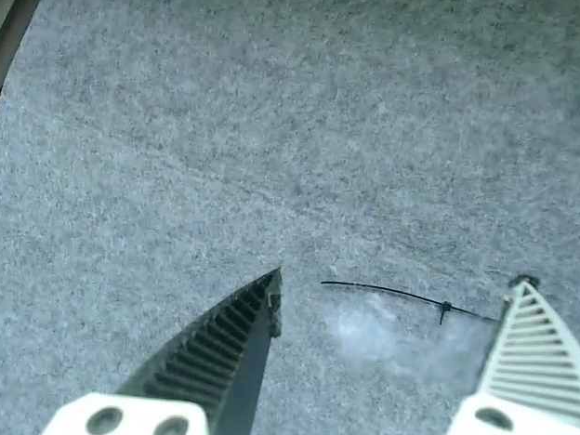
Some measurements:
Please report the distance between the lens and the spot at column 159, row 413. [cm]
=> ~7.4 centimeters
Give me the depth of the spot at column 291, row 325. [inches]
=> ~10.6 inches
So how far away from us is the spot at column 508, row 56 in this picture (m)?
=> ~0.257 meters
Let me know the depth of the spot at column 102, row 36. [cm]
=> ~32.9 centimeters
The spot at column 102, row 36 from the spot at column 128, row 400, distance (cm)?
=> ~32.7 centimeters
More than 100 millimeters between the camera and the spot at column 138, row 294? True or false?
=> True
